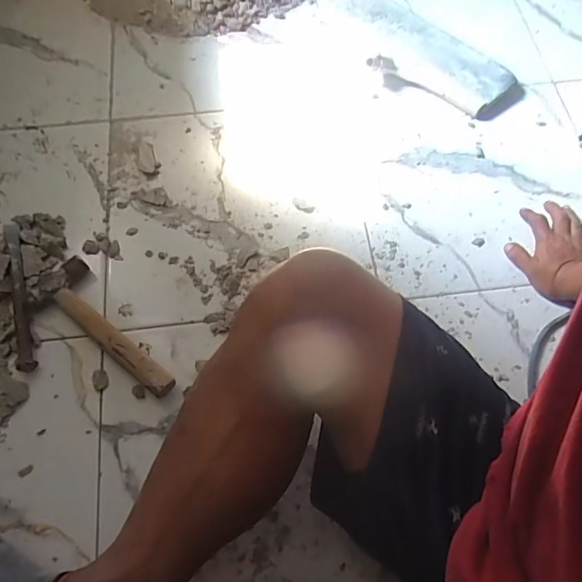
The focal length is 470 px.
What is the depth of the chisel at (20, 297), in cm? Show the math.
Edge pixels: (8, 223), (28, 373)
Real size ≈ 21.6 cm
Size in pixels = √((28 - 8)² + (373 - 223)²) = 151 px
Distance = focal length × real size / size in pixels = 470 × 21.6 / 151 = 67.2 cm
